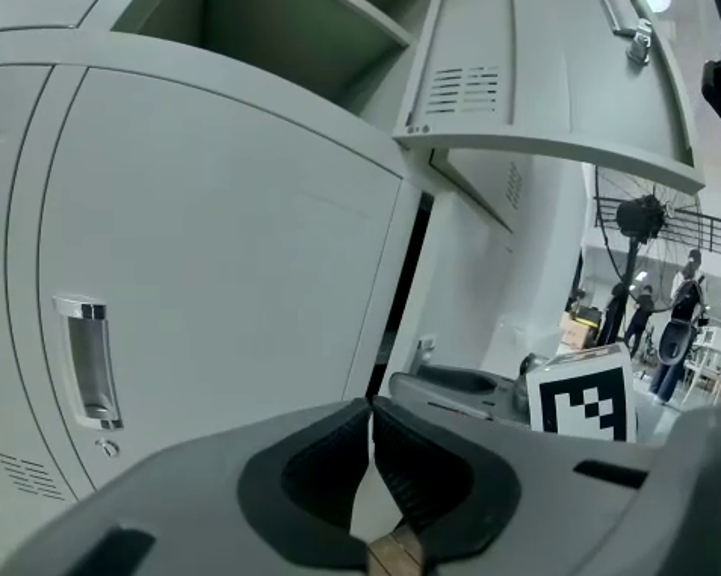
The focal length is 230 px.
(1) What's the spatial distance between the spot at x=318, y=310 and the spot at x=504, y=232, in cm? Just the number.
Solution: 32.6
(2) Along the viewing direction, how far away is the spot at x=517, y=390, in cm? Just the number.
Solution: 14.6
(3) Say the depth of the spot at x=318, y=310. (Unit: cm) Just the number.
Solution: 18.7
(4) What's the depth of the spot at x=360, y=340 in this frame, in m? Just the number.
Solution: 0.221
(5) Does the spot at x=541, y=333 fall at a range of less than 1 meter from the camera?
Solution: Yep.
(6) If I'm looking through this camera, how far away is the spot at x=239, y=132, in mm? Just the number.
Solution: 120
